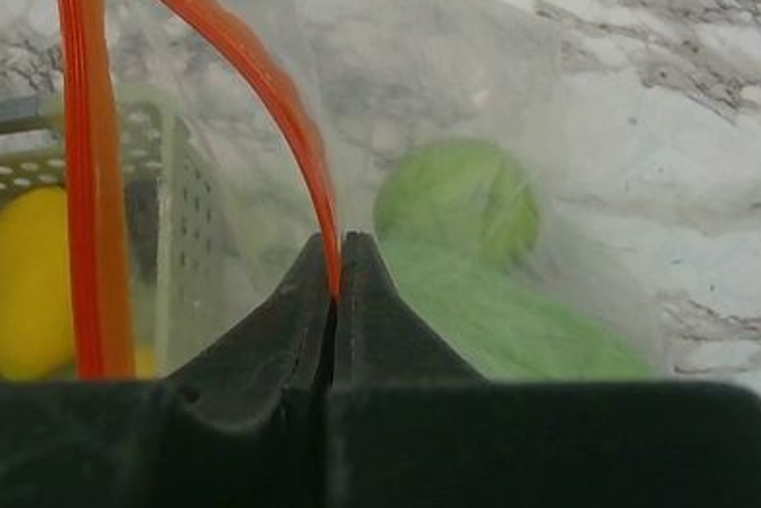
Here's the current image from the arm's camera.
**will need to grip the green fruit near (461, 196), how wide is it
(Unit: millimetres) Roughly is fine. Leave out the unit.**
73

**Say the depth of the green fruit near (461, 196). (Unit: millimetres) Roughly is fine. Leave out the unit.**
356

